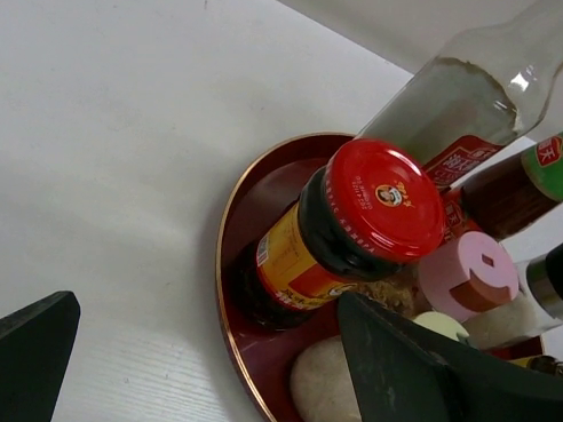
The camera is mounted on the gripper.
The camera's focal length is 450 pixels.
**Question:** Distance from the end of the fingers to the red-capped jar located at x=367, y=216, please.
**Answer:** 0.094m.

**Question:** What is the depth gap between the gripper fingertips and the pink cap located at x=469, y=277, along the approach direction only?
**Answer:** 0.067m.

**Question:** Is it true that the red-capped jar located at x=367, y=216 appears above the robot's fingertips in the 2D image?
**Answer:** Yes.

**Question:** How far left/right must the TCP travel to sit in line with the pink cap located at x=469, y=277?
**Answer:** 0.146m right.

